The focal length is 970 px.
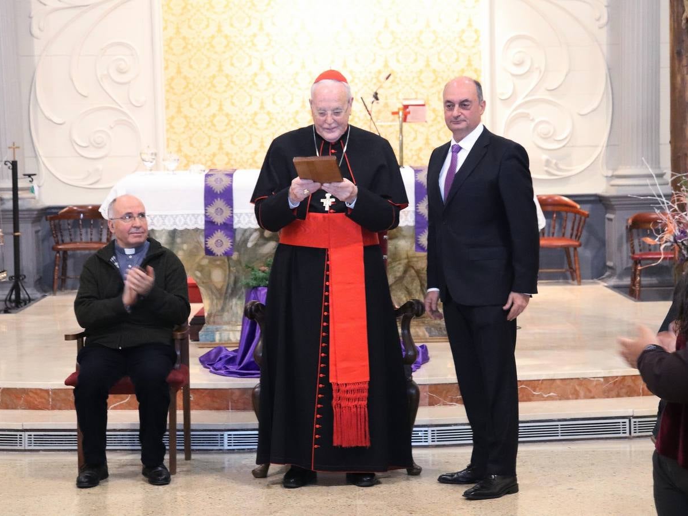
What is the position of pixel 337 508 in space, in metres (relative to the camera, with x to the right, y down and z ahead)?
(-0.03, 1.09, 4.20)

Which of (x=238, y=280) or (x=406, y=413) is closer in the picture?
(x=406, y=413)

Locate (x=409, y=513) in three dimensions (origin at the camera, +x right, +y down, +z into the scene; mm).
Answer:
(276, 1085, 4103)

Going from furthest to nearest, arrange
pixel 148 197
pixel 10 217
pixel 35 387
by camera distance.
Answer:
pixel 10 217, pixel 148 197, pixel 35 387

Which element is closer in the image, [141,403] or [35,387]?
[141,403]

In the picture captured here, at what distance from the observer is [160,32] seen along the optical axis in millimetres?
9608

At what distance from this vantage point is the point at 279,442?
14.4 feet

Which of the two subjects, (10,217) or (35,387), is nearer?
(35,387)

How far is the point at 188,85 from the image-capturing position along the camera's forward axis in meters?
9.73

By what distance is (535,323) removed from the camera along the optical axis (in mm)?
7571

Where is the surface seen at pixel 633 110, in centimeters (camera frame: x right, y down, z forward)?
(281, -143, 944)

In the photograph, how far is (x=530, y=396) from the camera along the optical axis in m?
5.64

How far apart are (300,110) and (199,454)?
528 cm

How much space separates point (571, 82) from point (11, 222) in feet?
18.6

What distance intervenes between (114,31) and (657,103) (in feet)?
17.7

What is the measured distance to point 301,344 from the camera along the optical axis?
14.6ft

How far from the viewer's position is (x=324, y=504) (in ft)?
14.0

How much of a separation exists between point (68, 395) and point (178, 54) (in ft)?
16.4

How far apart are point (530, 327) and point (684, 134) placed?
184 cm

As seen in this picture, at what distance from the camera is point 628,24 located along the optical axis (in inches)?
368

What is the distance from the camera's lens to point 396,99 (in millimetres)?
9706

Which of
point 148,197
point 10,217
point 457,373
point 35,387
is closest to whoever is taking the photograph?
point 457,373

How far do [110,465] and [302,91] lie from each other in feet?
18.4
